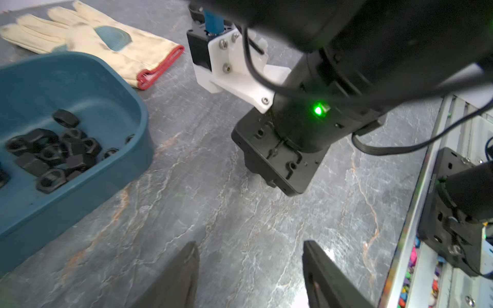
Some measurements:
In the tool frame, the glove located at <137, 53> is offset from the fingertips by 19 cm to the left, 10 cm up and 28 cm forward.
In the tool frame, the black nut located at <64, 118> is offset from the fingertips by 22 cm to the left, 3 cm up and 14 cm forward.
In the tool frame, the teal storage box located at <70, 81> is offset from the fingertips by 22 cm to the left, 6 cm up and 16 cm forward.
